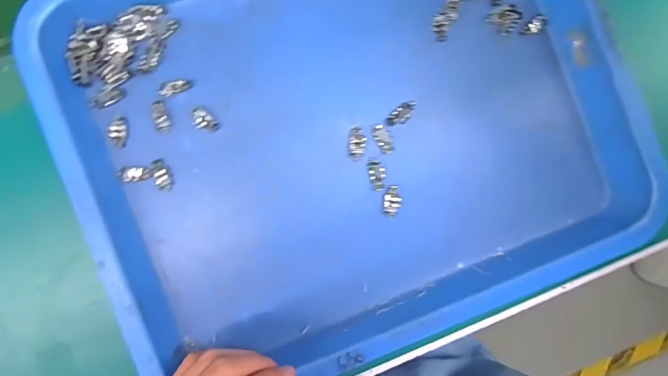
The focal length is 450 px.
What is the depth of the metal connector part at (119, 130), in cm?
35.6
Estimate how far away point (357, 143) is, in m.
0.360
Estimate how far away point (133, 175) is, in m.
0.352
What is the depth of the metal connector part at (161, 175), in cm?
35.7
